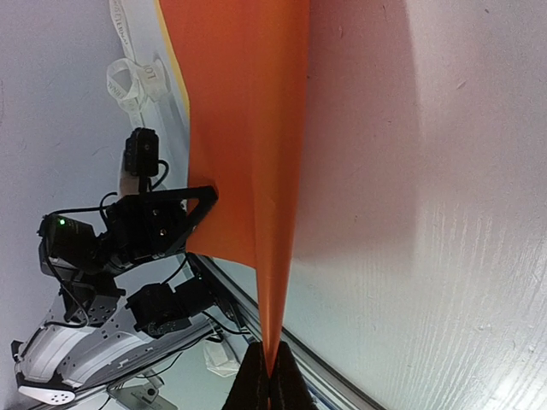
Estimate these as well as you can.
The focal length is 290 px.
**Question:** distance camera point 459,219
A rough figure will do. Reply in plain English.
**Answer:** I'd say 10 centimetres.

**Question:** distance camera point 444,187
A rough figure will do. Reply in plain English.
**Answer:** I'd say 10 centimetres.

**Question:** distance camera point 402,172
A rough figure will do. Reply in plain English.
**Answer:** I'd say 11 centimetres.

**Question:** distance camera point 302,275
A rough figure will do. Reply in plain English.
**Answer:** I'd say 23 centimetres.

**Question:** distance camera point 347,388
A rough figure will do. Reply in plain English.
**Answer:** I'd say 24 centimetres.

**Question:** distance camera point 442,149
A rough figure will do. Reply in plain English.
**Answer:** I'd say 9 centimetres.

